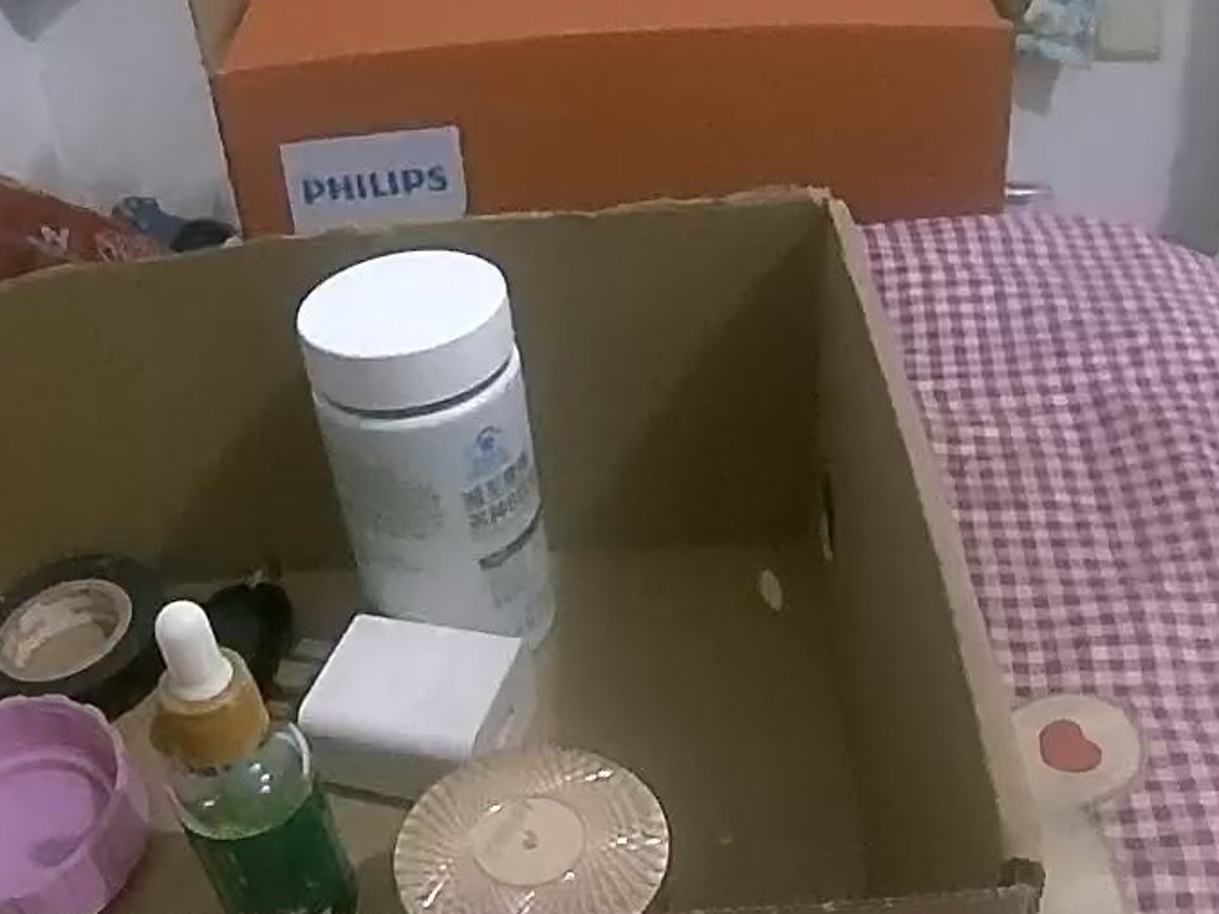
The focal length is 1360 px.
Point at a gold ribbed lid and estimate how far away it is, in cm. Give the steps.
Position in the image: (535, 844)
Edge pixels: (398, 837), (670, 837)
Apparent size = 670 - 398 = 272 px
Actual size ≈ 5.6 cm
Distance from the camera = focal length · actual size / apparent size = 1360 · 5.6 / 272 = 28.0 cm
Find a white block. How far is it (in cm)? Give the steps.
Position in the image: (409, 699)
Edge pixels: (400, 800), (427, 625)
Apparent size = √((427 - 400)² + (800 - 625)²) = 177 px
Actual size ≈ 4.5 cm
Distance from the camera = focal length · actual size / apparent size = 1360 · 4.5 / 177 = 34.6 cm
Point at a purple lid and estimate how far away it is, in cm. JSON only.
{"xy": [11, 811], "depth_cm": 34.3}
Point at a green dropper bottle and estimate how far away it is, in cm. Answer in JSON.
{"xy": [255, 799], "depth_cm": 27.2}
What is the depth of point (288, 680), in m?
0.374
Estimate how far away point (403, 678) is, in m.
0.335
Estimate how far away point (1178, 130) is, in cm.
132.9
